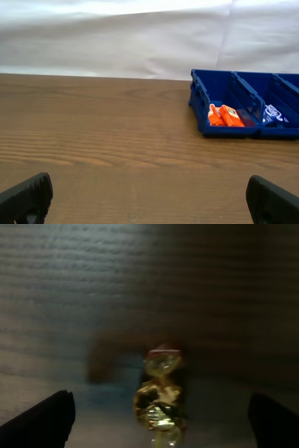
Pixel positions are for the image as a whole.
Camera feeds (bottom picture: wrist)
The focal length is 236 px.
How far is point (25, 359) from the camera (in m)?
0.11
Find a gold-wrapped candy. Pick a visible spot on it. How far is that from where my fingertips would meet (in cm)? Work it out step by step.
Where the fingertips would meet: pixel (165, 393), depth ≈ 9.9 cm
Gold-wrapped candy: pixel (163, 398), depth ≈ 9.5 cm
Forward = object depth - fingertip depth = 9.5 - 9.9 = -0.4 cm
Right of the fingertips ≈ -0.1 cm
Down from the fingertips ≈ 0.1 cm
Straight-line distance = √(forward² + right² + down²) = √((-0.4)² + (-0.1)² + 0.1²) = 0.4 cm
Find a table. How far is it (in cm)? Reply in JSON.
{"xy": [80, 262], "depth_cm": 9.1}
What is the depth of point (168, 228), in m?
0.09
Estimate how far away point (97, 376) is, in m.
0.11
